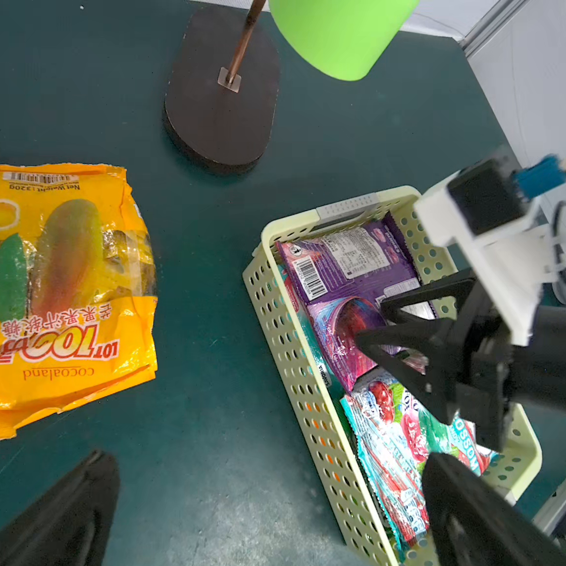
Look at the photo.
To protect a centred gripper from the orange-yellow candy bag at (x=29, y=295), on which side should a bumper pad go, right or left?
Answer: left
To protect a centred gripper from the orange-yellow candy bag at (x=29, y=295), on which side should a bumper pad go, right or left?
Answer: left
